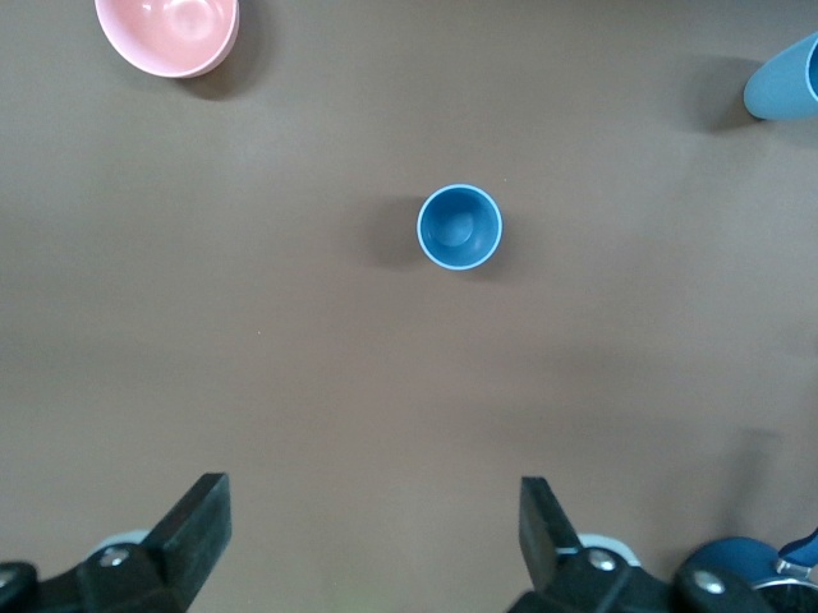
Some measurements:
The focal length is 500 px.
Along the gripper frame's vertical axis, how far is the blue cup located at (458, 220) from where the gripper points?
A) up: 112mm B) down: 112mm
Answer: A
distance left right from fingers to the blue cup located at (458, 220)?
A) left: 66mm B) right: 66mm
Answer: B
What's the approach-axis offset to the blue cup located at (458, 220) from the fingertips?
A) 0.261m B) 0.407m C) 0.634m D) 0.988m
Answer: B
